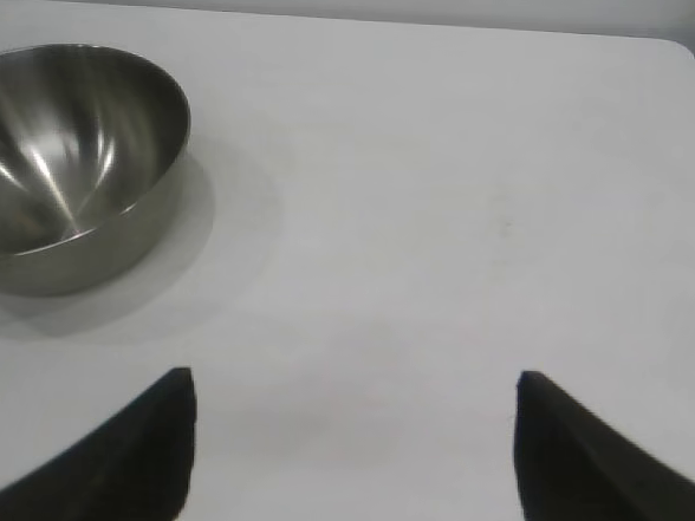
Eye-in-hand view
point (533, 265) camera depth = 42.7 centimetres.
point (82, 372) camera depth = 37.3 centimetres.
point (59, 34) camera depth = 63.1 centimetres.
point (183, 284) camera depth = 41.7 centimetres.
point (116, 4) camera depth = 71.3 centimetres.
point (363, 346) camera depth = 38.3 centimetres.
